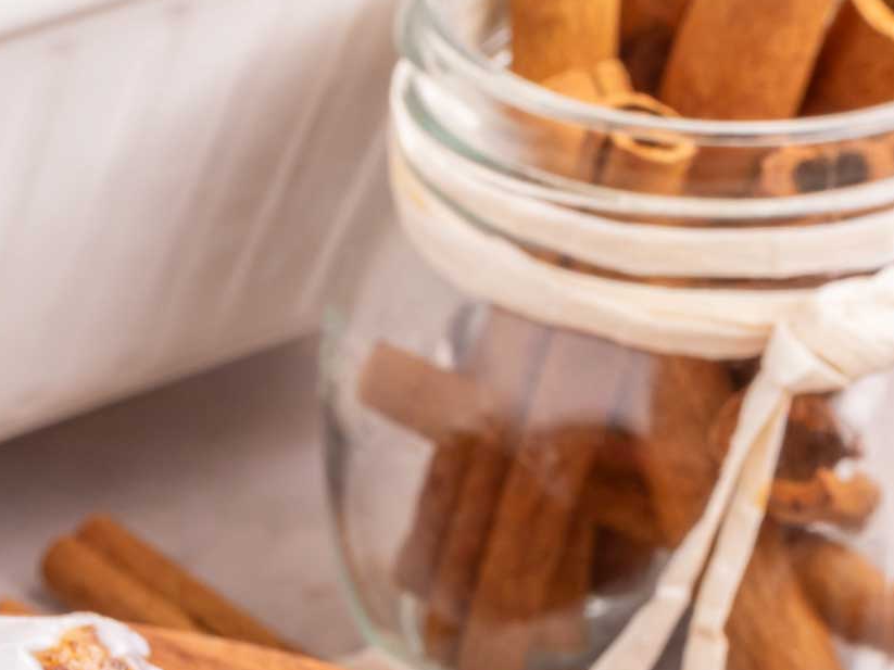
Input: Tell me the distance from the viewpoint to the cinnamon stick at [478, 476].
1) 20.4 cm
2) 11.1 cm
3) 68.7 cm
4) 37.4 cm
Output: 4
